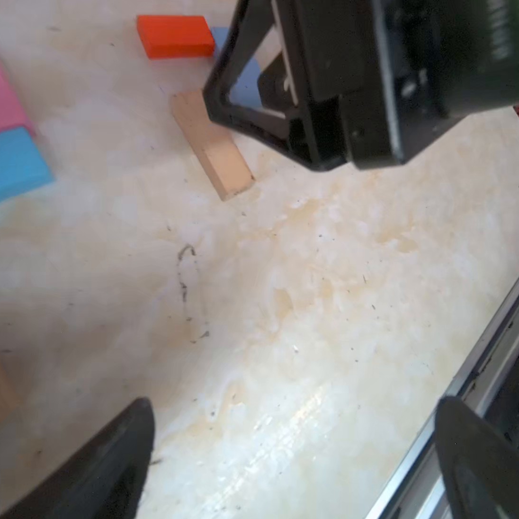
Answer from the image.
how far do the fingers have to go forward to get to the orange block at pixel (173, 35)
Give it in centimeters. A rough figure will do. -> 21 cm.
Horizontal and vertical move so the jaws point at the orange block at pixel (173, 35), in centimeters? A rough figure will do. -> Left: 9 cm; up: 10 cm.
